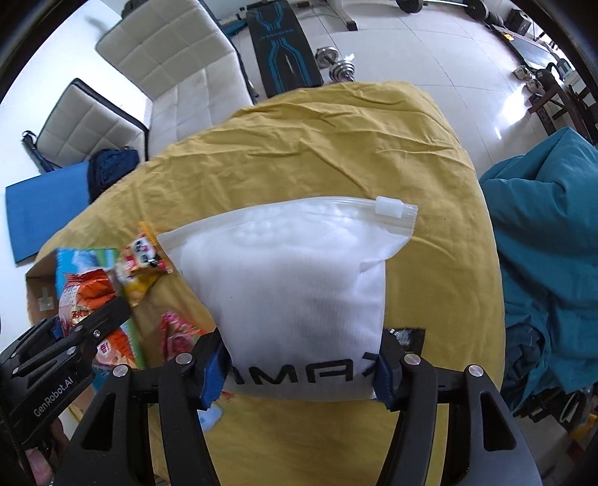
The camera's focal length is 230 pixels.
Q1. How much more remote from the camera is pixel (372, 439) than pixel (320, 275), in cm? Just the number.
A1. 12.0

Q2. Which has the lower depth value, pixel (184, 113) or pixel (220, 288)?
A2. pixel (220, 288)

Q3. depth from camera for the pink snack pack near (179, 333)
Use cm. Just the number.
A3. 24.1

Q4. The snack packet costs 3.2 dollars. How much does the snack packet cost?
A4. The snack packet costs 3.2 dollars.

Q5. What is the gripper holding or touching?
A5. A white zip-top plastic bag

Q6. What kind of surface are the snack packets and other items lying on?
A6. A surface covered with yellow cloth

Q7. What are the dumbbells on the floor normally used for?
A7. They are normally used for lifting in strength training.

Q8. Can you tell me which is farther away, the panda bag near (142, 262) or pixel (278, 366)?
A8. panda bag near (142, 262)

